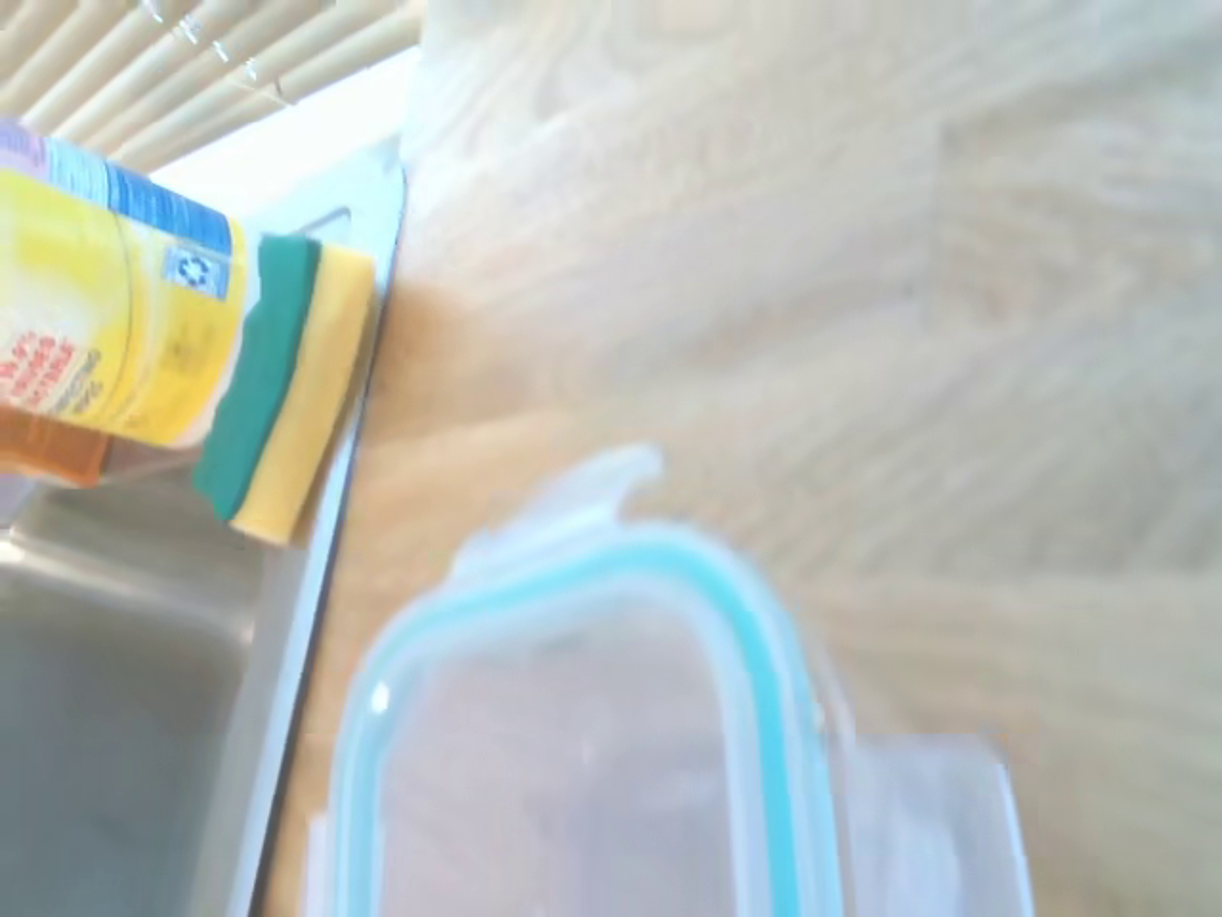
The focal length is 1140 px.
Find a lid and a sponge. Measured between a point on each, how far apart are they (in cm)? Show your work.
Lid: at (537, 784), depth: about 29.3 cm
Sponge: at (337, 319), depth: about 41.6 cm
Gap in the image plane: about 15.7 cm
Depth gap = 41.6 - 29.3 = 12.3 cm
Total distance = sqrt(gap in the image plane^2 + depth gap^2) = sqrt(15.7^2 + 12.3^2) = 19.9 cm
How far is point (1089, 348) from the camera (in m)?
0.23
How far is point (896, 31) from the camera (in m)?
0.29
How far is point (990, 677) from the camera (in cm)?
22.4
